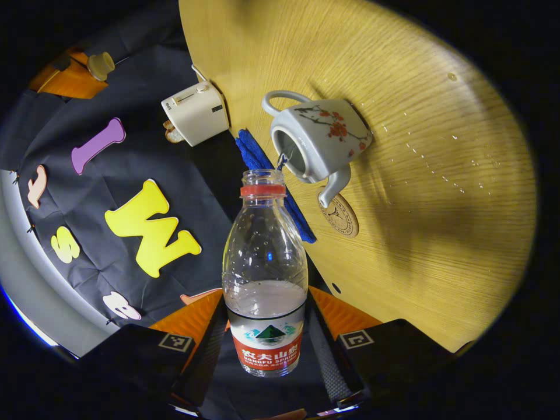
(1) Camera-to-toaster at column 196, row 112 range? A rough figure will do.
Solution: About 357 mm
(2) Is distance camera to the spot at pixel column 193, row 277 smaller than 1100 mm?
Solution: Yes
(3) How do the spot at pixel column 301, row 262 and the spot at pixel column 113, row 275 compare, which is closer to the camera?
Solution: The spot at pixel column 301, row 262
(4) Estimate how far from the lens the spot at pixel column 295, row 269 is. A rough figure will do.
Solution: About 103 mm
